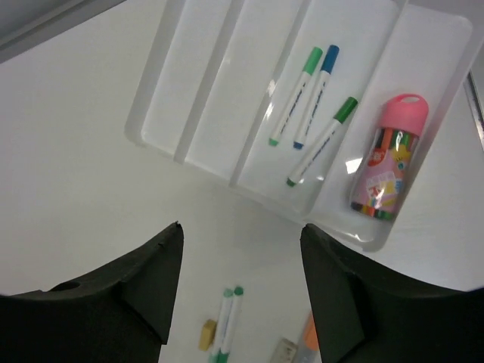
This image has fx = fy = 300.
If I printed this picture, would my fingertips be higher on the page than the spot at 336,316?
Yes.
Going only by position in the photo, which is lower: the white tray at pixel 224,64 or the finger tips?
The finger tips.
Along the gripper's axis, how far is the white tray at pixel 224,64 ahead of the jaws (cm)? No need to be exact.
28 cm.
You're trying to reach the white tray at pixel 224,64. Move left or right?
Left.
